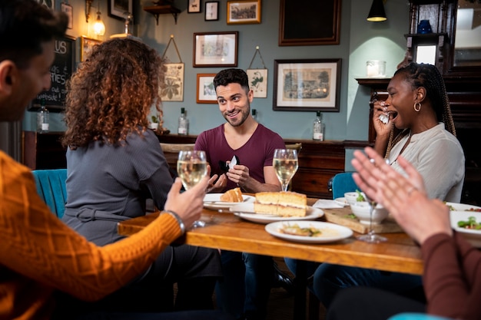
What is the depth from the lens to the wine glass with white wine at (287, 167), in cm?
166.9
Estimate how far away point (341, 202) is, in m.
1.83
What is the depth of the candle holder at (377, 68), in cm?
456.6
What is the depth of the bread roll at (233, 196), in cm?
173.7
